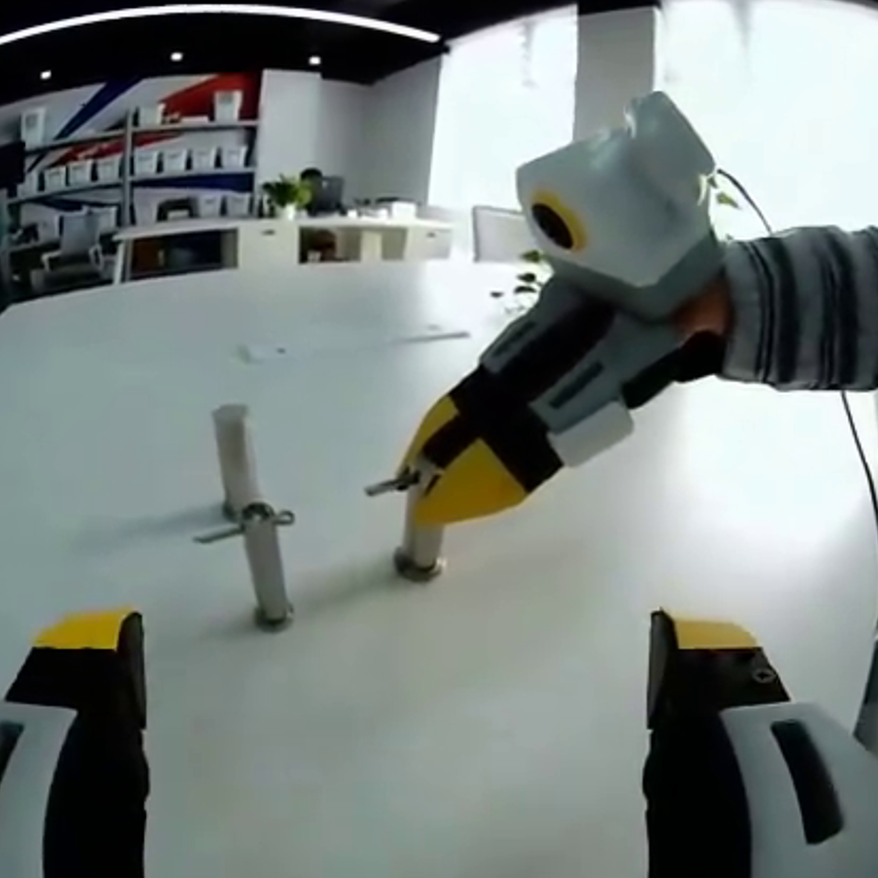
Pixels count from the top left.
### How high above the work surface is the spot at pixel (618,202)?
approximately 18.4 centimeters

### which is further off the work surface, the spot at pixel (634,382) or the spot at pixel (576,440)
the spot at pixel (634,382)

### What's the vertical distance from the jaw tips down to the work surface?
approximately 6.6 centimeters

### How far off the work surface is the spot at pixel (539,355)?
approximately 11.1 centimeters

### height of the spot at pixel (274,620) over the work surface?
approximately 0.0 centimeters

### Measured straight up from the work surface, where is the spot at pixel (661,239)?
approximately 17.4 centimeters

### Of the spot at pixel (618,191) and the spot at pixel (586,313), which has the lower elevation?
the spot at pixel (586,313)

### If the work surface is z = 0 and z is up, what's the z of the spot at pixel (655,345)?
approximately 13.5 centimeters

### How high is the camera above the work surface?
approximately 17.2 centimeters

